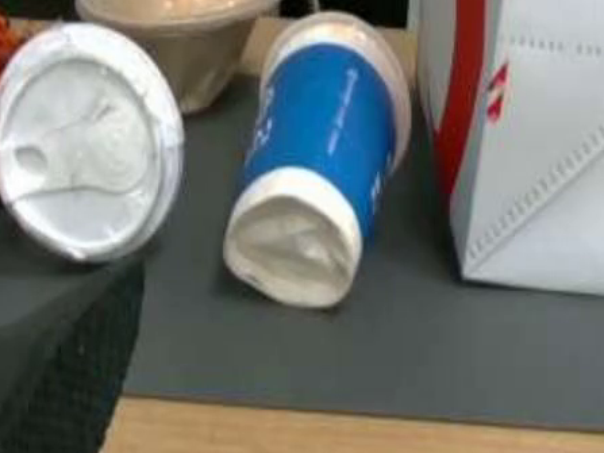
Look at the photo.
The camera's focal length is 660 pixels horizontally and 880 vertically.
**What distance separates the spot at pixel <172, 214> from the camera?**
38.7 cm.

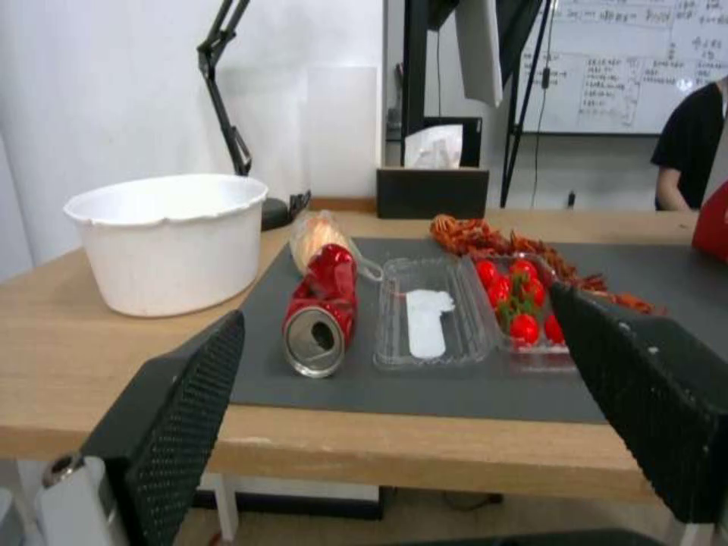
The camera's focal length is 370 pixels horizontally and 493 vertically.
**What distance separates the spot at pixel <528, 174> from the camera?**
288.1 cm.

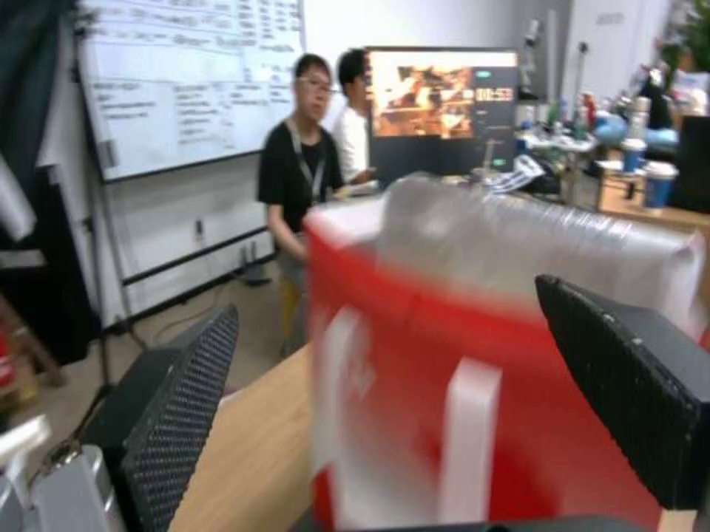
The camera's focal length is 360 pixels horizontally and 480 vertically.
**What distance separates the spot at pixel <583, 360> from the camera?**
9.9 cm.

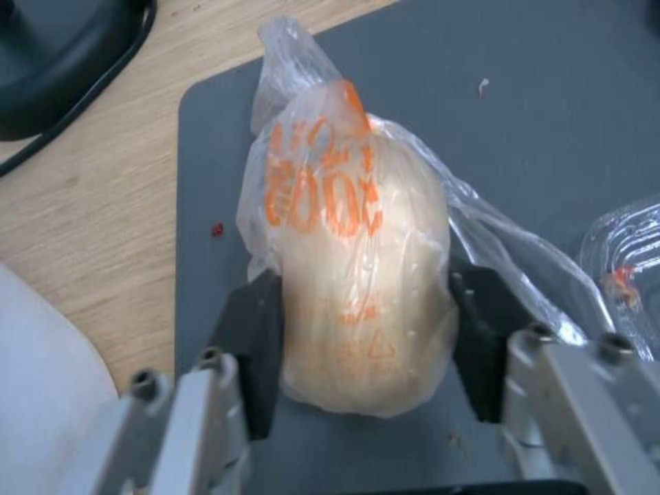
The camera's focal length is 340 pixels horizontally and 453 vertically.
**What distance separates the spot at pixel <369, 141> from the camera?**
11.3 cm.

